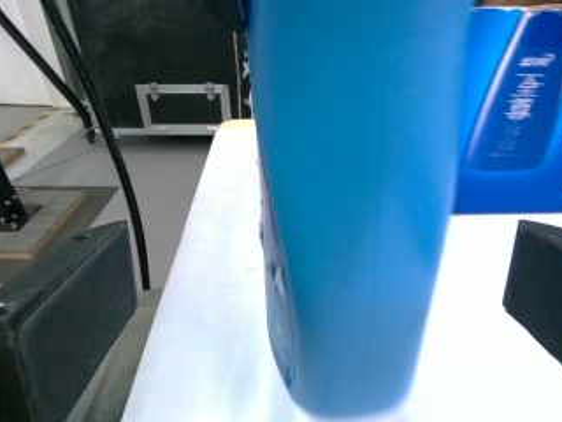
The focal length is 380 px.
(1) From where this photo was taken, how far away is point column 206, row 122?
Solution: ~1.90 m
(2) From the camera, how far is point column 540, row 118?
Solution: ~0.28 m
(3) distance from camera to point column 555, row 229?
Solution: ~0.08 m
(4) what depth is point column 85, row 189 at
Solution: ~1.72 m
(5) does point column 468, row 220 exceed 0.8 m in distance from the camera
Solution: no
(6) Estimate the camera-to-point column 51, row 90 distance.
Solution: ~2.53 m
